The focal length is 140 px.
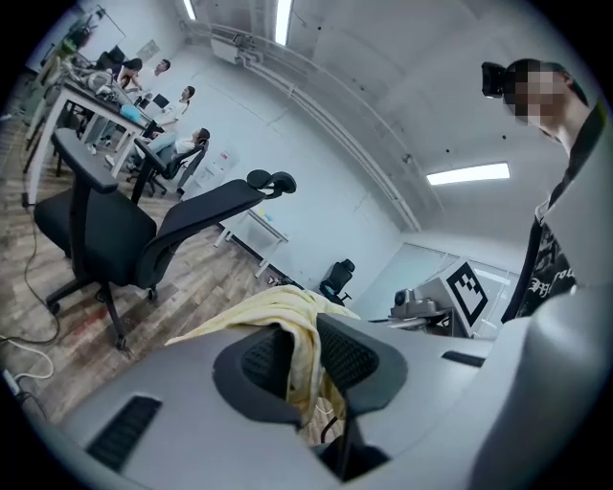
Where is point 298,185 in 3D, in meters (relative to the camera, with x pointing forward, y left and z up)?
(2.587, 0.144, 1.114)

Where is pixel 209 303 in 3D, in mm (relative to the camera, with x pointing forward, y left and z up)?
(981, 768, -471)

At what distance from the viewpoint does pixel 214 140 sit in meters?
2.096

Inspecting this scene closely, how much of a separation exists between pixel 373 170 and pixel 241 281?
277.3cm

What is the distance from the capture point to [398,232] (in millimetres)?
3139

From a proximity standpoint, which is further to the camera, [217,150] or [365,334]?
[217,150]

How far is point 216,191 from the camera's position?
62.3cm

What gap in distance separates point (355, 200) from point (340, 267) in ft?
4.675

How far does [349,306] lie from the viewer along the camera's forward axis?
9.760 feet

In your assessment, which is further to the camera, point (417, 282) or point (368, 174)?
point (368, 174)

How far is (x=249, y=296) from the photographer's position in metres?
1.496

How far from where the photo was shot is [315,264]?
289.9 cm

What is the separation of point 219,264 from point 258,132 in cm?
245.4

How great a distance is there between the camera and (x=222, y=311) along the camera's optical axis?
102.2 cm

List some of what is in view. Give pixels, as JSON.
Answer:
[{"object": "garment", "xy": [299, 338]}, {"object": "chair", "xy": [115, 230]}]

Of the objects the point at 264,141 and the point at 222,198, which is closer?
the point at 222,198

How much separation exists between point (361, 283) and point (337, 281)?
0.662m

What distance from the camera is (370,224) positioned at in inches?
116.91
